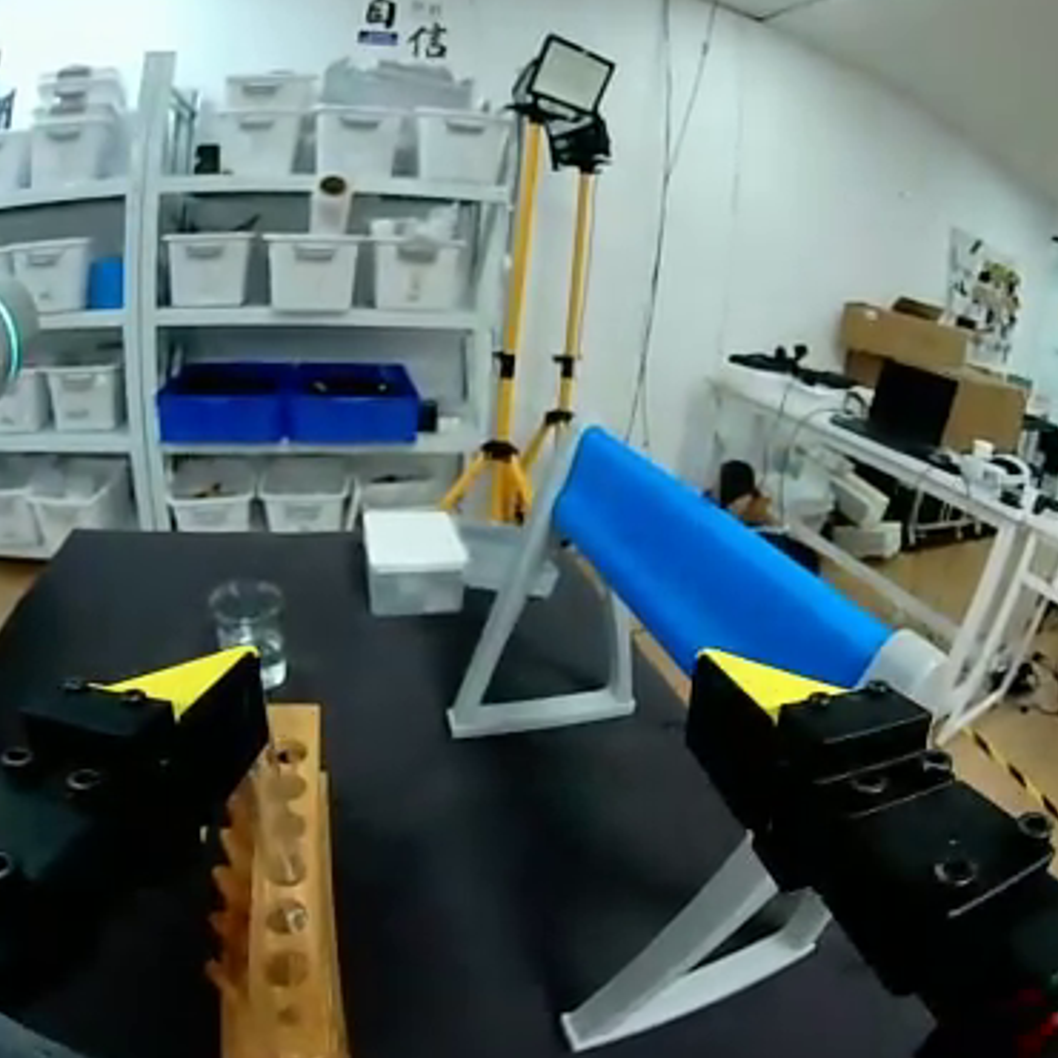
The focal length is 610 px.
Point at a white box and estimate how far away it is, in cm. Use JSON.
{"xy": [416, 547], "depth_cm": 64.9}
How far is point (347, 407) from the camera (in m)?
1.825
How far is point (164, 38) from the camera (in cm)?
176.1
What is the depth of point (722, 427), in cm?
281.9
